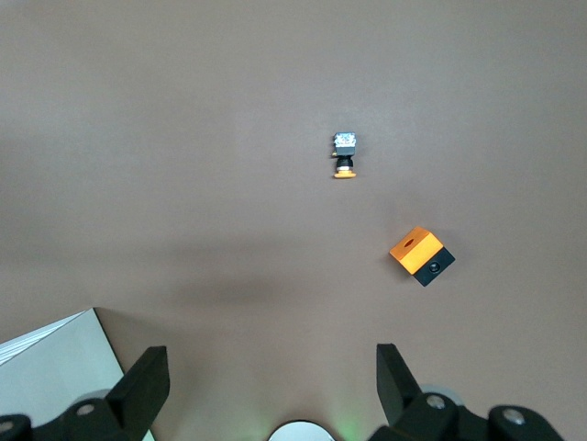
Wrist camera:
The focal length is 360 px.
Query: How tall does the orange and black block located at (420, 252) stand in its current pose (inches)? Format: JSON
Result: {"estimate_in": 3.0}
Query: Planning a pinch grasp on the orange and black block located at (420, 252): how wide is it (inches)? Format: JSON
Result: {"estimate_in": 3.5}
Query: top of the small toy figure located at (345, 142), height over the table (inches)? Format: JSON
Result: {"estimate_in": 1.2}
